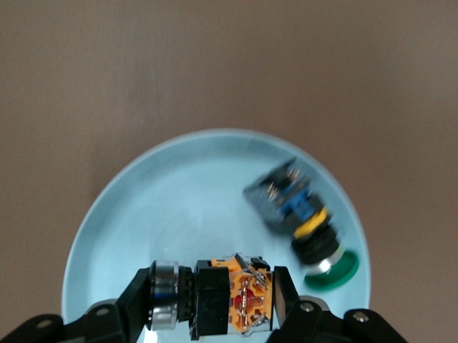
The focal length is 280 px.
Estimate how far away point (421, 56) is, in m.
0.239
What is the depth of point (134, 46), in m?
0.189
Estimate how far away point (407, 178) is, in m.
0.222
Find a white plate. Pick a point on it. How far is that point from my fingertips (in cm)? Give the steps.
Where the fingertips would meet: pixel (213, 279), depth ≈ 16.4 cm
White plate: pixel (175, 206), depth ≈ 18.1 cm
Forward = object depth − fingertip depth = 18.1 − 16.4 = 1.7 cm
Right of the fingertips ≈ -2.6 cm
Down from the fingertips ≈ -4.1 cm
Total distance = √(forward² + right² + down²) = √(1.7² + (-2.6)² + (-4.1)²) = 5.1 cm
